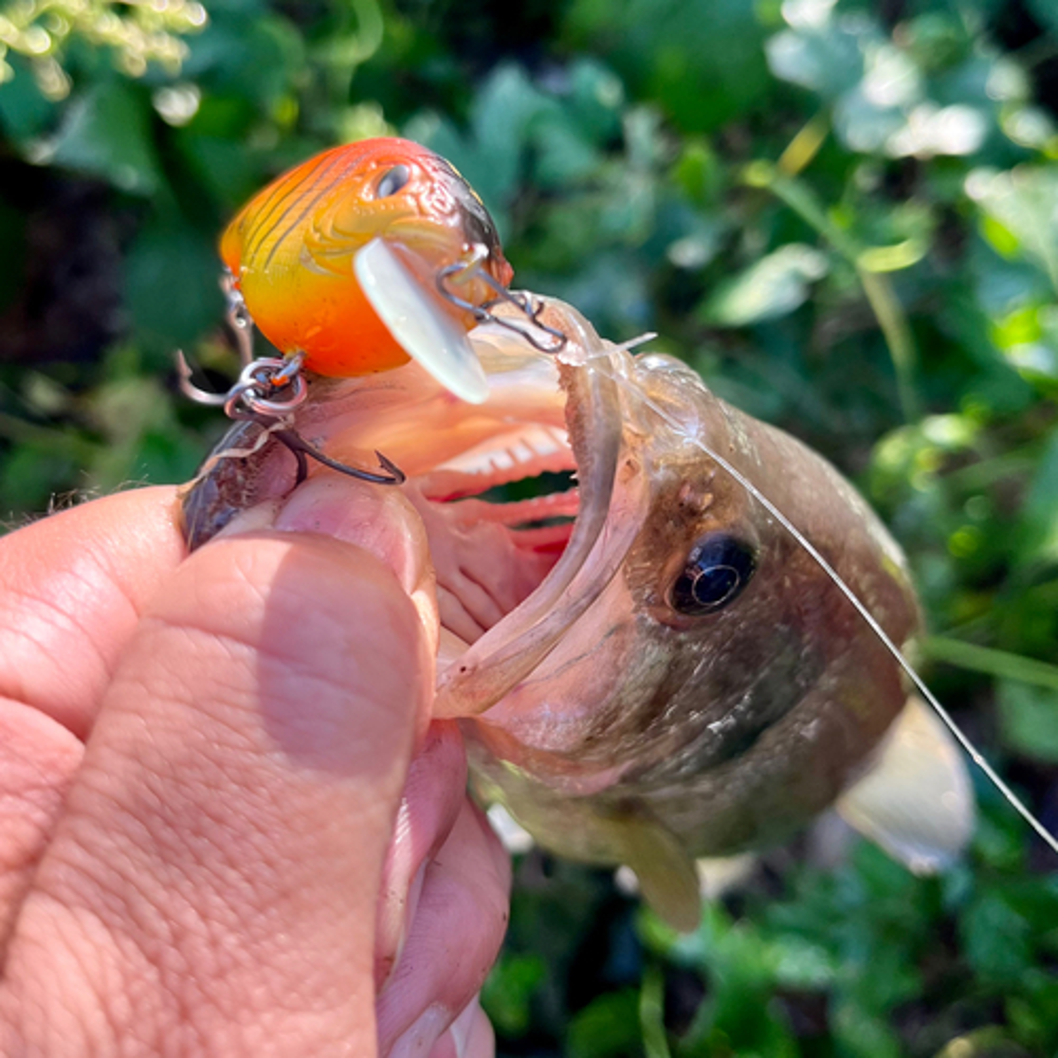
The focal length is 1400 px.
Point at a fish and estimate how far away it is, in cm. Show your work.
Position in the image: (644, 608)
Edges: (314, 379), (961, 849)
Size in pixels = √((961 - 314)² + (849 - 379)²) = 800 px
True size ≈ 8.3 cm
Depth = focal length · true size / size in pixels = 1400 · 8.3 / 800 = 14.5 cm
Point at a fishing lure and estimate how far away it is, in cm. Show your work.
Position in the image: (360, 282)
Edges: (191, 396), (479, 202)
Size in pixels = √((479 - 191)² + (396 - 202)²) = 347 px
True size ≈ 2.6 cm
Depth = focal length · true size / size in pixels = 1400 · 2.6 / 347 = 10.5 cm
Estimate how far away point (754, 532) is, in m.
0.14
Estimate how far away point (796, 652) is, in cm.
15.2
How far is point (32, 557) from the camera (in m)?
0.13
